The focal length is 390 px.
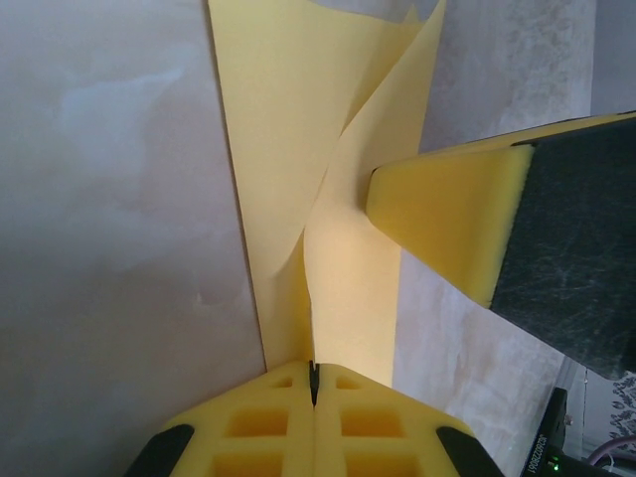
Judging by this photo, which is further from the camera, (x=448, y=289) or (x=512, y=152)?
(x=448, y=289)

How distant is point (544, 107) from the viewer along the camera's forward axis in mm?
261

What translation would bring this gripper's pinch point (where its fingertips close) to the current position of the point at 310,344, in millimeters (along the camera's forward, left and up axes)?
(7, 1, 8)

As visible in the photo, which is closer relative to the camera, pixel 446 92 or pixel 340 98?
pixel 340 98

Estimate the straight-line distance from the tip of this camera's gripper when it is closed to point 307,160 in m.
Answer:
0.054

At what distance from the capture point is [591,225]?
7.4 cm

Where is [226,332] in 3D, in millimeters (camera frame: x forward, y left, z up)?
(81, 18, -19)

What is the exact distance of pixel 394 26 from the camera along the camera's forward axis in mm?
117

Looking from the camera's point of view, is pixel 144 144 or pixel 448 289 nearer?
pixel 144 144

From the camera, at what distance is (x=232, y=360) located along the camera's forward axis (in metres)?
0.082

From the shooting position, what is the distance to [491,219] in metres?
0.080

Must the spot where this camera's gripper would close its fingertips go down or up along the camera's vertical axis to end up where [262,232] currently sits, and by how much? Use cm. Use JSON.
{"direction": "up", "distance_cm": 3.6}

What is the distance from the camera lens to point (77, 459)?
2.40 inches

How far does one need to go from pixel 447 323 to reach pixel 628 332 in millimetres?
90

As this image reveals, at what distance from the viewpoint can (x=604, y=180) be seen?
0.072m

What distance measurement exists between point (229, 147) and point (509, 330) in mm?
231

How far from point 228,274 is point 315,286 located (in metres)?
0.028

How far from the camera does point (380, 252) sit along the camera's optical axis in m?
0.122

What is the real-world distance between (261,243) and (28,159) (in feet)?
0.146

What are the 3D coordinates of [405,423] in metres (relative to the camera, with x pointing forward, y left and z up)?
(0.065, -0.016, -0.030)

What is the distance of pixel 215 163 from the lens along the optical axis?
7.5 cm

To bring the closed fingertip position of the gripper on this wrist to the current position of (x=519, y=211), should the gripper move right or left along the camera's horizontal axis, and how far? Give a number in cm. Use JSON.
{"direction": "right", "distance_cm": 4.1}

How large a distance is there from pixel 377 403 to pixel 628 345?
0.183 feet

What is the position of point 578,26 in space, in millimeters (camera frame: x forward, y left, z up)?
(325, -225, 181)

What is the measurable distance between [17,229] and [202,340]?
3.7 cm

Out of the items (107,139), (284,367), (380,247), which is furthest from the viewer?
(380,247)

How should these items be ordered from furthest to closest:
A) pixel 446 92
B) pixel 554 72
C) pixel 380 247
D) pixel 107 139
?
1. pixel 554 72
2. pixel 446 92
3. pixel 380 247
4. pixel 107 139
